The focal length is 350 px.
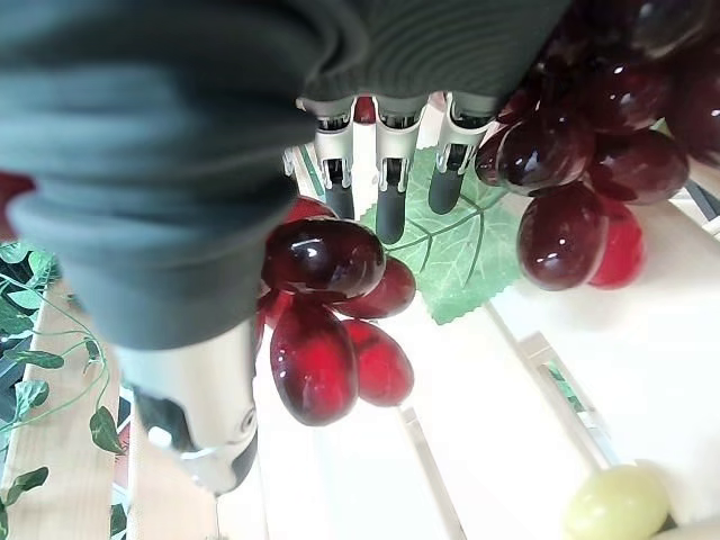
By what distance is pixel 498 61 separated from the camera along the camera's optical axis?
8.6 centimetres

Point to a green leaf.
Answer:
(450, 260)

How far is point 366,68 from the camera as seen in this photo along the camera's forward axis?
0.084 meters

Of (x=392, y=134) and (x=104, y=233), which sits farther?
(x=392, y=134)

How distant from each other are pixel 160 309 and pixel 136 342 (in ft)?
0.045

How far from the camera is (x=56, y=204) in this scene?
84 mm

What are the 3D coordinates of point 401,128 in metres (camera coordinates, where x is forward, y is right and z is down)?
(0.130, 0.021, -0.058)

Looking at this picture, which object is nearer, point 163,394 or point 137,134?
point 137,134

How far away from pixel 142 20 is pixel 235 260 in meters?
0.054

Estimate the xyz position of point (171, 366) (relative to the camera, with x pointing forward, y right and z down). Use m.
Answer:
(0.104, -0.050, 0.023)

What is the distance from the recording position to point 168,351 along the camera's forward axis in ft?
0.331

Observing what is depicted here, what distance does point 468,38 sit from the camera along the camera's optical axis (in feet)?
0.256

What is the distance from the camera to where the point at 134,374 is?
10.7cm

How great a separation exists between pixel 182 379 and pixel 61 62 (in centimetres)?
8.3

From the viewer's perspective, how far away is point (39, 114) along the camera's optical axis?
0.068 m

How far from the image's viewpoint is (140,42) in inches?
2.04

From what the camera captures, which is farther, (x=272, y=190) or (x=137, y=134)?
(x=272, y=190)

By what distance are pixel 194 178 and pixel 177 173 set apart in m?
0.014
